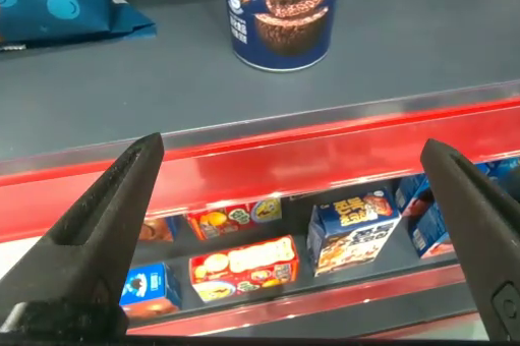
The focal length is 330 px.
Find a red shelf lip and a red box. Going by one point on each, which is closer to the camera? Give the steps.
Red shelf lip: at (300, 305), depth ≈ 51.7 cm
Red box: at (232, 271), depth ≈ 45.4 cm
Comparison: 45.4 < 51.7
Closer: red box
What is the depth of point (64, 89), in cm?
20.4
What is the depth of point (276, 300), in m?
0.51
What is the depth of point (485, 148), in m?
0.21
